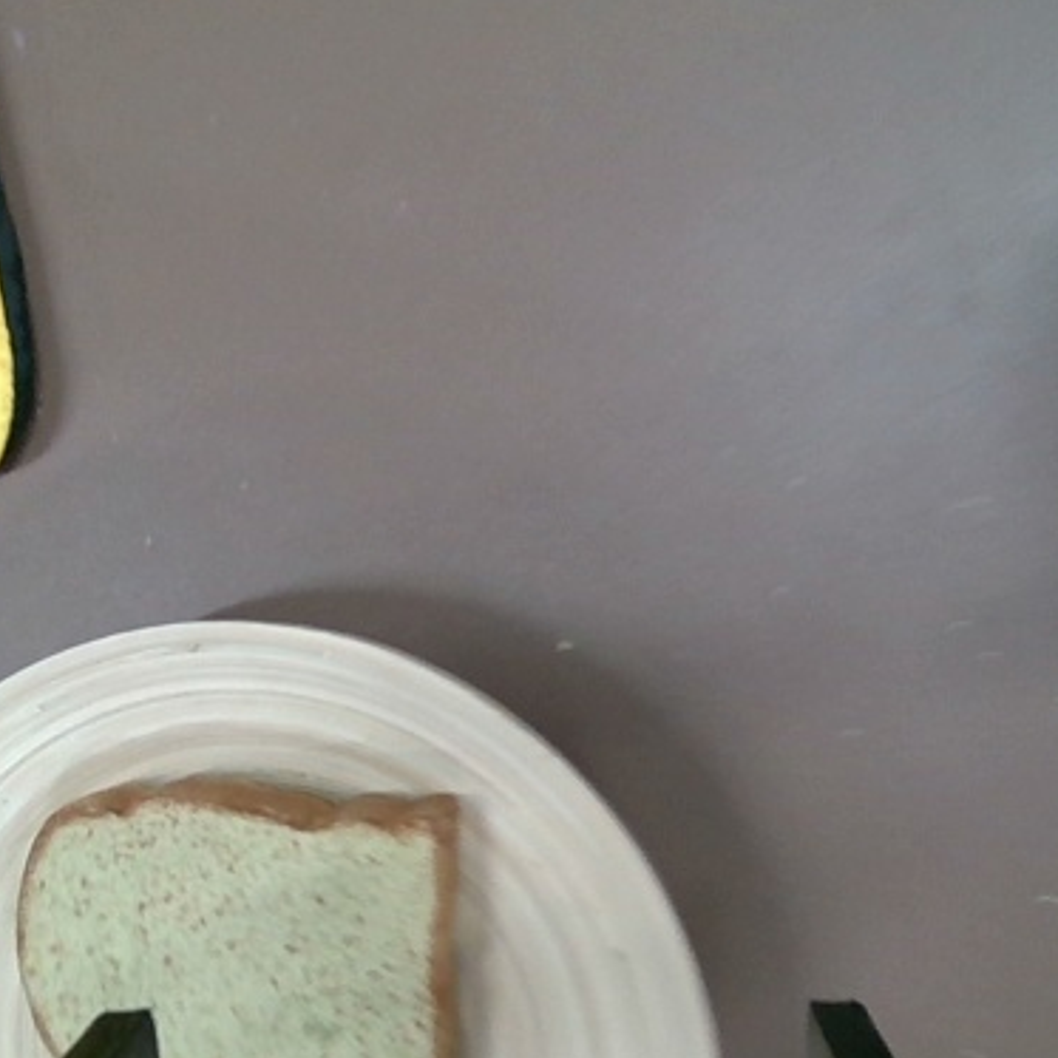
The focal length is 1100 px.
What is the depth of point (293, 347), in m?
0.361
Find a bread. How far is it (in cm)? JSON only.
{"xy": [276, 920], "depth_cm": 34.7}
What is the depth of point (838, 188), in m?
0.332
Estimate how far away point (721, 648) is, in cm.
35.1
